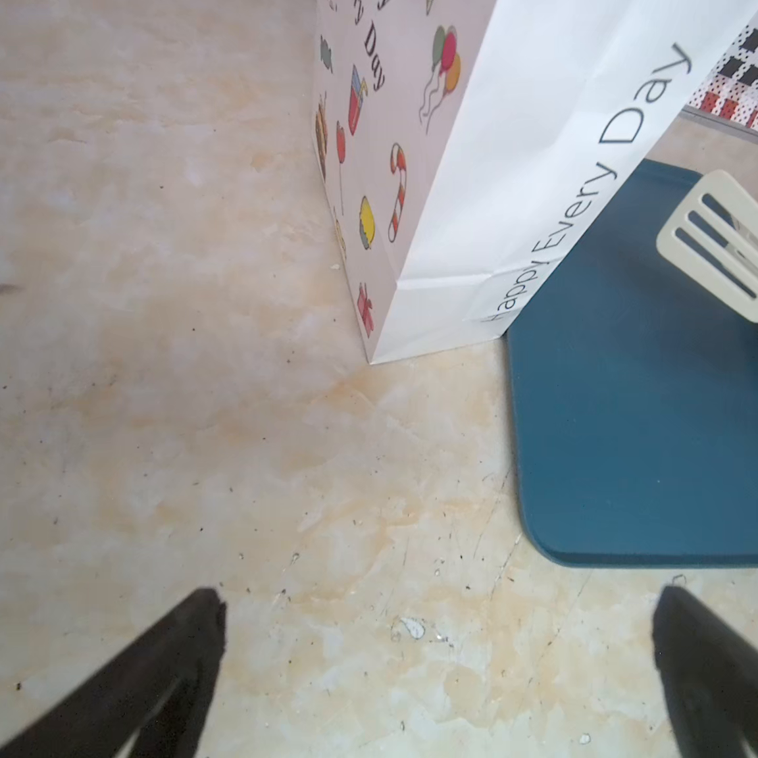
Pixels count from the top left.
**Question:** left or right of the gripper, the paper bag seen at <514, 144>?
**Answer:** Right

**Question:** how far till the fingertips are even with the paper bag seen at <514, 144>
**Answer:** Around 0.126 metres

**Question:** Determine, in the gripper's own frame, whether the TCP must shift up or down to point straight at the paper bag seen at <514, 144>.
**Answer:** Up

